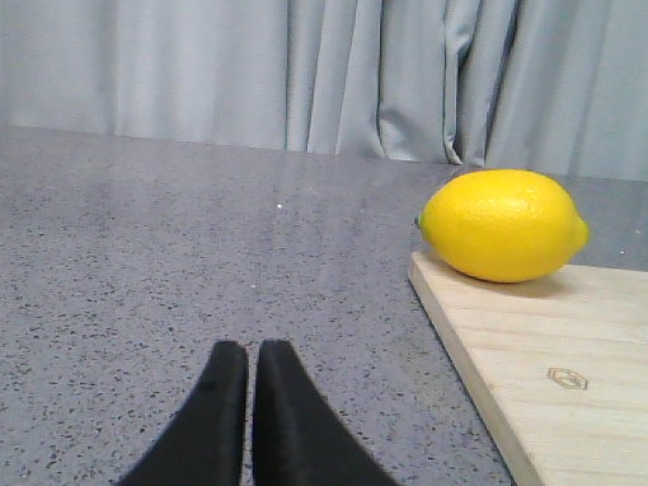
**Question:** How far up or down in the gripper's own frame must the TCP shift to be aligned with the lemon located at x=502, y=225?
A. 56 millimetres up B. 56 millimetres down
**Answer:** B. 56 millimetres down

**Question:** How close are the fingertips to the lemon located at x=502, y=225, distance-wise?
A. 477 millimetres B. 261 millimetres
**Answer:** B. 261 millimetres

